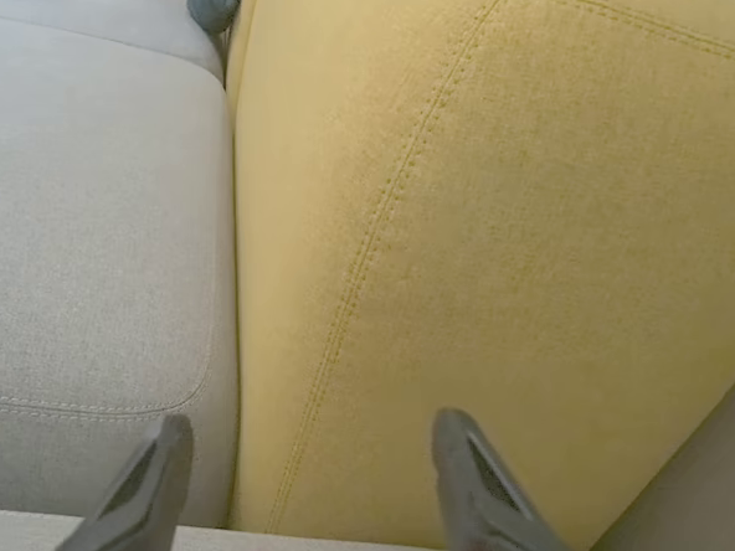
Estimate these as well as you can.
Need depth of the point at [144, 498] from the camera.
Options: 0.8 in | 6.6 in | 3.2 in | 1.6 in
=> 3.2 in
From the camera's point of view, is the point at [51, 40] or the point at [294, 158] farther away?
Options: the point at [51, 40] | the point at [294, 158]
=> the point at [51, 40]
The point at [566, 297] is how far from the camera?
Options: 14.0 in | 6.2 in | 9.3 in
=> 14.0 in
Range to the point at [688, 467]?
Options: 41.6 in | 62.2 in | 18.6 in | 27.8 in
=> 18.6 in
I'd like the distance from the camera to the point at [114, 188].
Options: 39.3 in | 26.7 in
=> 26.7 in
